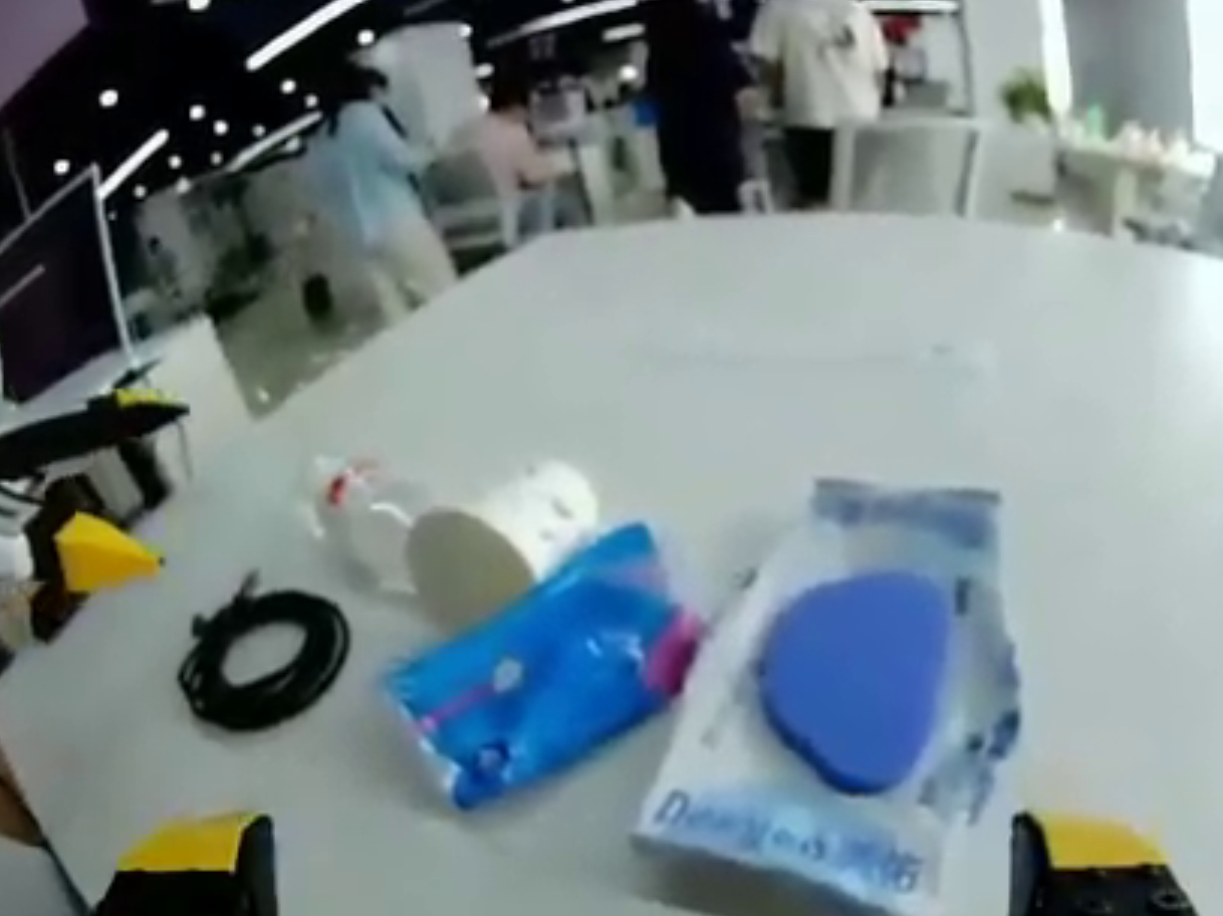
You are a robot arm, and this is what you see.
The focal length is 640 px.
- the pad pack len: 0.121m
- the pad pack width estimate: 0.066m
- the pad pack depth value: 0.251m
